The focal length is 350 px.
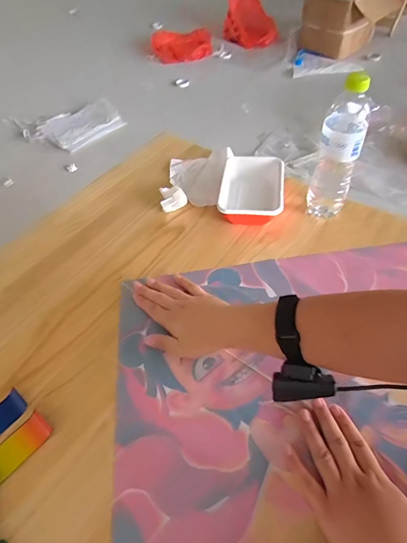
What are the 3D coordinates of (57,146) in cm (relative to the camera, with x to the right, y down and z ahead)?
(-81.4, -69.3, 199.6)

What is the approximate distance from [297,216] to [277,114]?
152.2 centimetres

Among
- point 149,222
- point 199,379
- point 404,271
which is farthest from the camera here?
point 149,222

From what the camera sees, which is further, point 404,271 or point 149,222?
point 149,222

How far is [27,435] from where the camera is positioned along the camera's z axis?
1.420 ft

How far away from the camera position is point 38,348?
50.6cm

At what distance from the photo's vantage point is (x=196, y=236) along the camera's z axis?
2.173 ft

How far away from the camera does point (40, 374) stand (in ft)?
1.580

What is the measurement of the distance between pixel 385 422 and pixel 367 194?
1456 mm

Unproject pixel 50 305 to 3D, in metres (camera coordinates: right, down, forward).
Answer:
(-0.239, 0.054, 0.542)

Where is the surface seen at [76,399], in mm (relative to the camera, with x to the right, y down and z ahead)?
(-174, 176, 470)

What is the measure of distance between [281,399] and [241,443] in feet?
0.258

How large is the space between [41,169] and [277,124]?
4.323 feet

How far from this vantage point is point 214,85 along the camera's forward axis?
8.107 feet

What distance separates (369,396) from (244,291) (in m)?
0.239

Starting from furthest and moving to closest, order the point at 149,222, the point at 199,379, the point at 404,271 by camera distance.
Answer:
the point at 149,222
the point at 404,271
the point at 199,379

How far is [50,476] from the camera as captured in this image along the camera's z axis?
41.3cm

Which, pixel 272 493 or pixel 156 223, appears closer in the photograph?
pixel 272 493

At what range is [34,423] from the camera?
1.435 ft

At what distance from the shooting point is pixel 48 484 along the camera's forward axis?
0.408m

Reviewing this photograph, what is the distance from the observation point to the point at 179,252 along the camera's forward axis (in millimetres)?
642

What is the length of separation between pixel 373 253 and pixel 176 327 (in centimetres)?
38.9

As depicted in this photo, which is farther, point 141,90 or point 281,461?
point 141,90
